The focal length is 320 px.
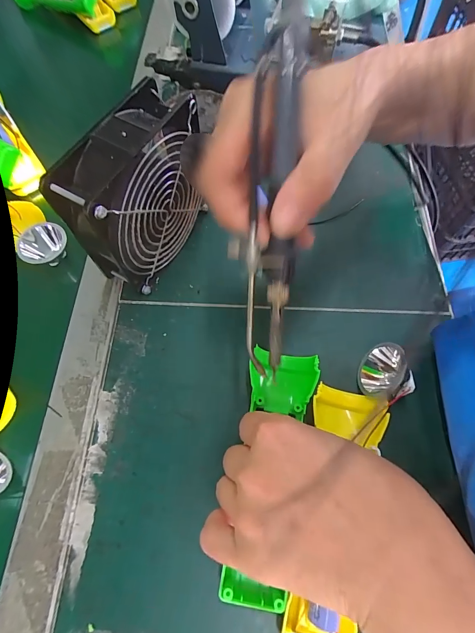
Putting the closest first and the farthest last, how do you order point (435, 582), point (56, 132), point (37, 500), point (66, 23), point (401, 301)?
point (435, 582) → point (37, 500) → point (401, 301) → point (66, 23) → point (56, 132)

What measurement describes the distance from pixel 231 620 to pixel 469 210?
44.30 inches

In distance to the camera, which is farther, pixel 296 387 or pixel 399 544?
pixel 296 387

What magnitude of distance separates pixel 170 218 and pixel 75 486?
0.714 ft

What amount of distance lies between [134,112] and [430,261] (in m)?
0.284

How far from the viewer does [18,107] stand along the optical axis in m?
0.987

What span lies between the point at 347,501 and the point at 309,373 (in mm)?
122

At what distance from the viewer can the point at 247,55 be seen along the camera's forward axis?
31.1cm

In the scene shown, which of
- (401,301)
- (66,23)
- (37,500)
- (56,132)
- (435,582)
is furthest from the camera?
(56,132)

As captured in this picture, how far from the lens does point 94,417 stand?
253 millimetres

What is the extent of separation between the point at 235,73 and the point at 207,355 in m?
0.272

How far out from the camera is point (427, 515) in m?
0.134

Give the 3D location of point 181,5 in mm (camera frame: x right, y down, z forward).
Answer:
(-48, -264, 272)

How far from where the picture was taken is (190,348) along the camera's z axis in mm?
275

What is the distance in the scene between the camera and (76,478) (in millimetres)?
238

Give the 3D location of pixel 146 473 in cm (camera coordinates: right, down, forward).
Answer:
(-6.7, 11.7, 23.7)

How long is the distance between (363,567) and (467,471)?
117mm

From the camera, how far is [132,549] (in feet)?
0.723

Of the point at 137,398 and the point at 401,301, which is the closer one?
the point at 137,398

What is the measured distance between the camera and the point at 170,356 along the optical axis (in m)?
0.273

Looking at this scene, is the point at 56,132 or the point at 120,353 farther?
the point at 56,132

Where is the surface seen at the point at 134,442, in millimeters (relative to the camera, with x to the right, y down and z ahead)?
(-79, 97, 246)

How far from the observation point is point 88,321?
0.285 meters
